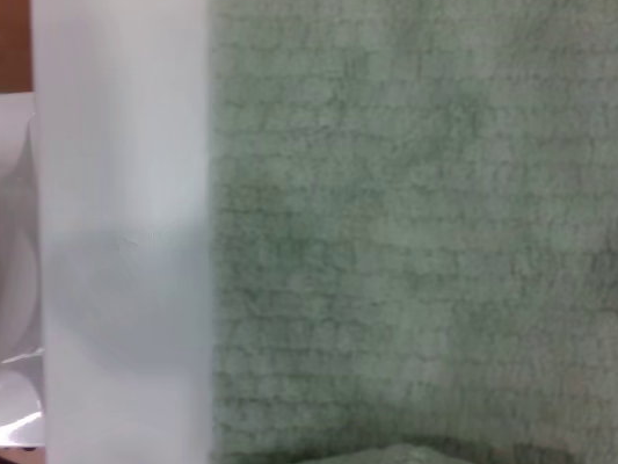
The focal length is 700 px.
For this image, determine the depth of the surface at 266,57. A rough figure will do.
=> 22 centimeters
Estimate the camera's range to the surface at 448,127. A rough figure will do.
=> 22 centimeters
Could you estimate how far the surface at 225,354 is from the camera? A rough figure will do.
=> 23 centimeters
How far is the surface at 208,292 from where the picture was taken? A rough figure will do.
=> 23 centimeters
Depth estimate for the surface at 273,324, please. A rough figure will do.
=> 22 centimeters
